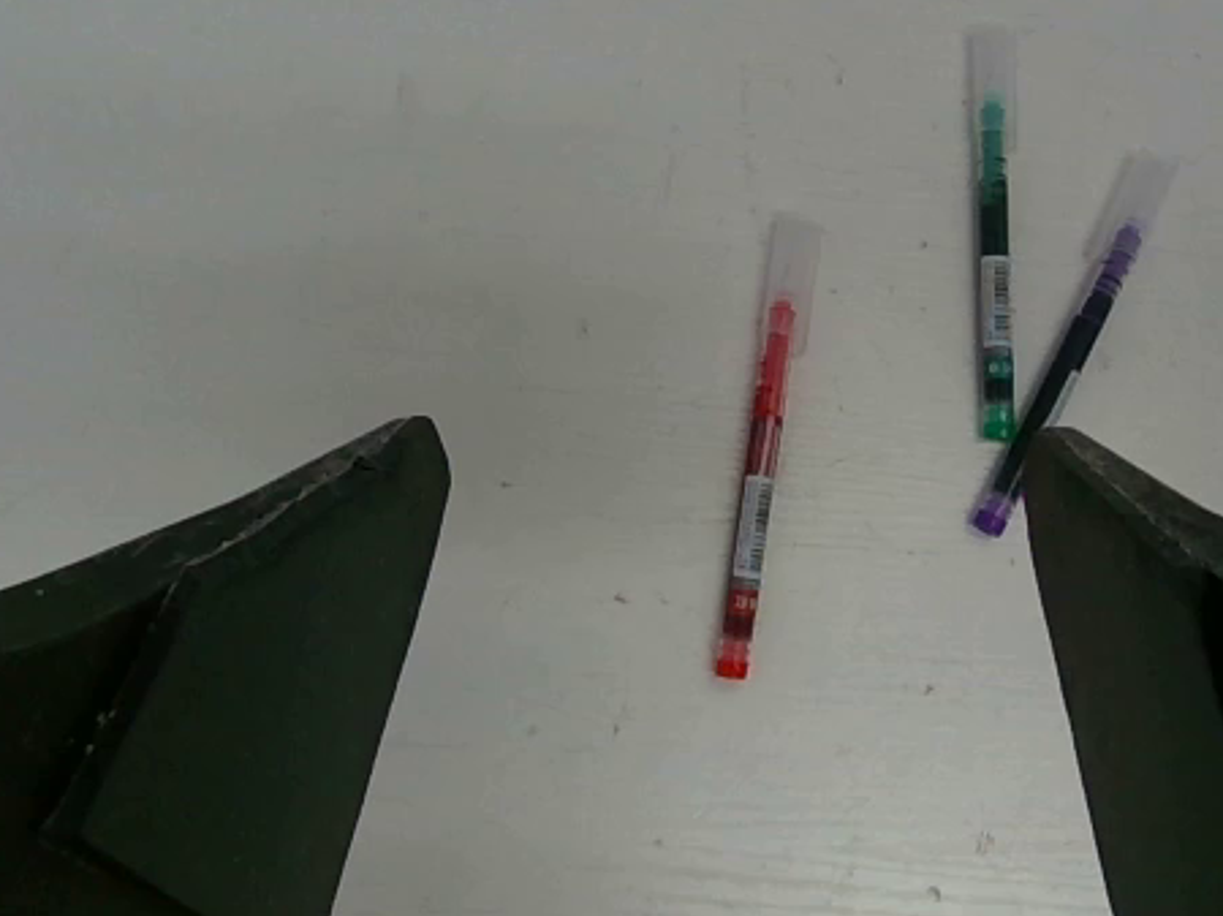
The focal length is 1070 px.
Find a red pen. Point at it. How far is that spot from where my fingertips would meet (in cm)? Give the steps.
Where the fingertips would meet: at (729, 448), depth: about 14.9 cm
Red pen: at (792, 275), depth: about 34.0 cm
Forward = object depth - fingertip depth = 34.0 - 14.9 = 19.1 cm
Right of the fingertips: about 1.3 cm
Down from the fingertips: about -3.3 cm
Distance = sqrt(forward^2 + right^2 + down^2) = sqrt(19.1^2 + 1.3^2 + (-3.3)^2) = 19.4 cm
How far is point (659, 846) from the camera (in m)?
0.296
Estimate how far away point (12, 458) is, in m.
0.300
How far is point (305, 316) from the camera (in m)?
0.319
